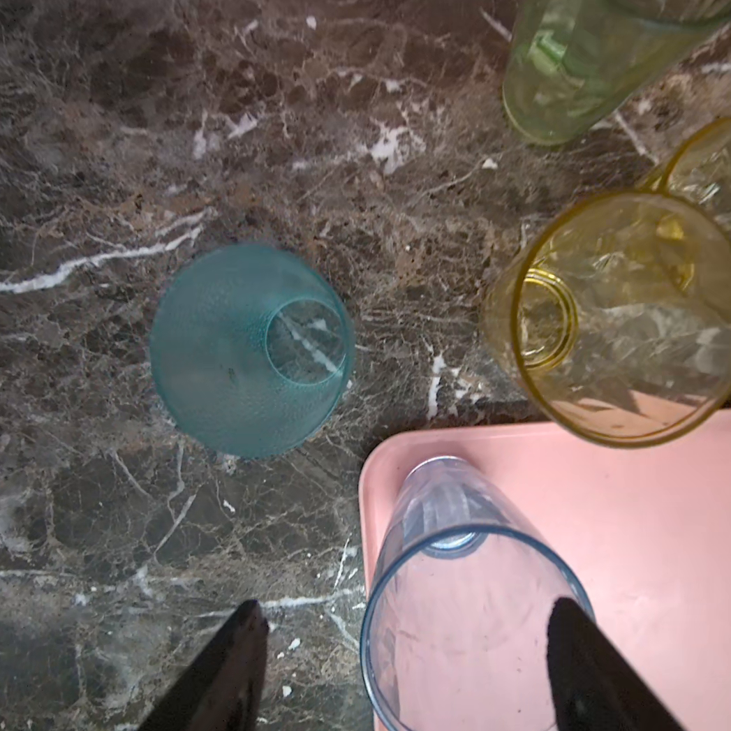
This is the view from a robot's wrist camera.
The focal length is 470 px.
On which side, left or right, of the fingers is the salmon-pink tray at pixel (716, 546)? right
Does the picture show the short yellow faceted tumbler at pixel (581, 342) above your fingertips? yes
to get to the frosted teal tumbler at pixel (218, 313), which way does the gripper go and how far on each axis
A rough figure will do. 7 centimeters to the left / 2 centimeters up / 11 centimeters forward
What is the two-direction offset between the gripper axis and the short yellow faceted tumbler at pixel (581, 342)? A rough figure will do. 12 centimeters to the right / 4 centimeters down
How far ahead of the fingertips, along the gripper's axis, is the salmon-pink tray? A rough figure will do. 16 centimeters
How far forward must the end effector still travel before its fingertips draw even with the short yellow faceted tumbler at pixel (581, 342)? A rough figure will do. 20 centimeters
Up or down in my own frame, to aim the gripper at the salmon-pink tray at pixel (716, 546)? down
